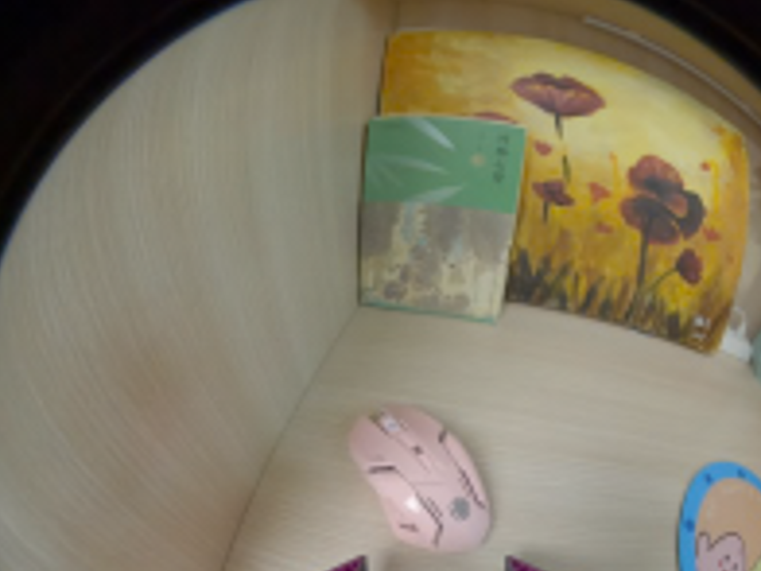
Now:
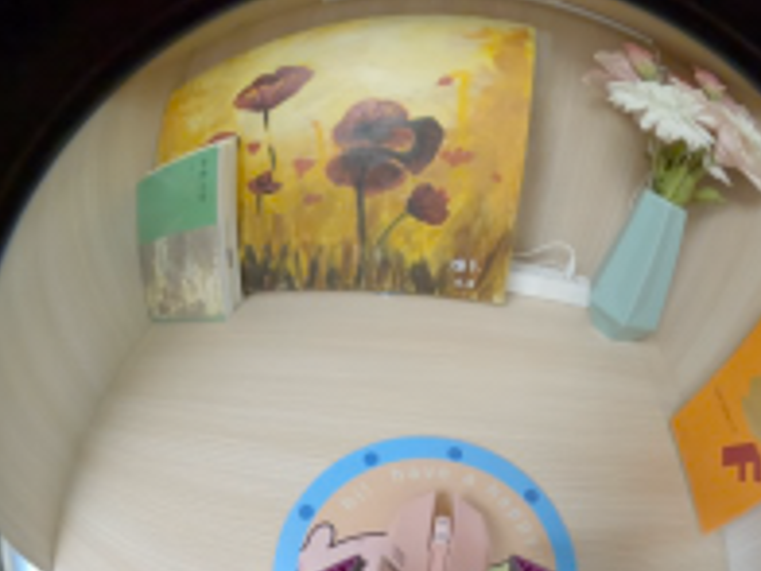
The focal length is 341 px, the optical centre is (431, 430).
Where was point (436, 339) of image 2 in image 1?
[696, 382]
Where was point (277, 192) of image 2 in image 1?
[568, 207]
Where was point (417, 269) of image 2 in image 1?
[672, 318]
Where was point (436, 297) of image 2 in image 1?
[675, 342]
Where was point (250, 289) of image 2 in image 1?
[513, 297]
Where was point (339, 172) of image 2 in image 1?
[631, 214]
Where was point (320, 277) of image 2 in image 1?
[594, 305]
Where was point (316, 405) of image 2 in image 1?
[656, 432]
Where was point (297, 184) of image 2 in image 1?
[590, 207]
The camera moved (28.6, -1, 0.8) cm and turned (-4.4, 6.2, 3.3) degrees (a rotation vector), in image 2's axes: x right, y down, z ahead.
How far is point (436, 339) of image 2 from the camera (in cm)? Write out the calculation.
Match in image 1: (696, 382)
Lens distortion: too large to triangulate
Estimated depth ~ 34.6 cm
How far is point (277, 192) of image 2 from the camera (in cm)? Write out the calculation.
Match in image 1: (568, 207)
Lens distortion: too large to triangulate
Estimated depth ~ 28.7 cm
